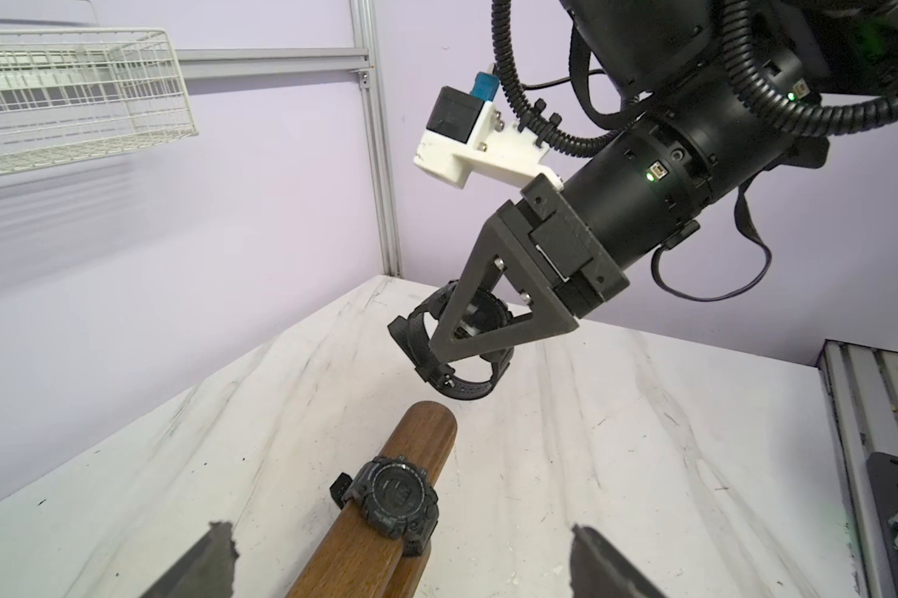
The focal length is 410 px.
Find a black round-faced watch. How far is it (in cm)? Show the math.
Location: (389, 489)
Edges: (359, 471), (435, 527)
Span in the image = √((435 - 359)² + (527 - 471)²) = 94 px
True span ≈ 6.4 cm
Distance from the camera = focal length · true span / span in the image = 410 · 6.4 / 94 = 27.9 cm
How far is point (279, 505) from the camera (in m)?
0.41
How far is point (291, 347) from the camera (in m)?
0.66
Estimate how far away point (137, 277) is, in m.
0.54
